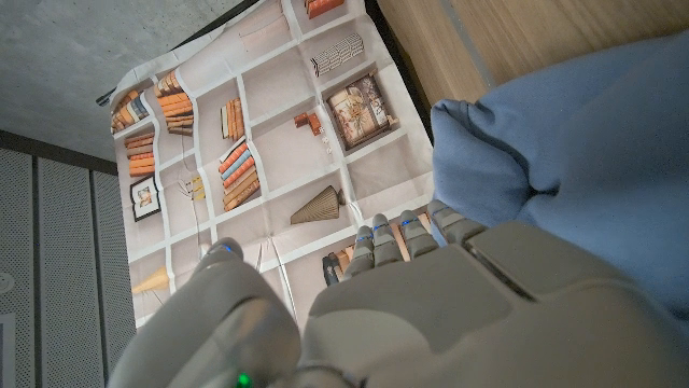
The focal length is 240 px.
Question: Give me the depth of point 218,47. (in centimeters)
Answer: Roughly 67.3 centimeters.

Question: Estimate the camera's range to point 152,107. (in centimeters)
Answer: It's roughly 73.8 centimeters from the lens.

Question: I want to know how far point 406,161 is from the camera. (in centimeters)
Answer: 50.3 centimeters, roughly.

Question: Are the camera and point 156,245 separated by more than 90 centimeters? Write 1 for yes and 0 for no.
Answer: 0

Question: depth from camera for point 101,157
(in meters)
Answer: Close to 1.434 meters.

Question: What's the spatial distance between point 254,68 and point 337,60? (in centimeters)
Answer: Just about 25.7 centimeters.

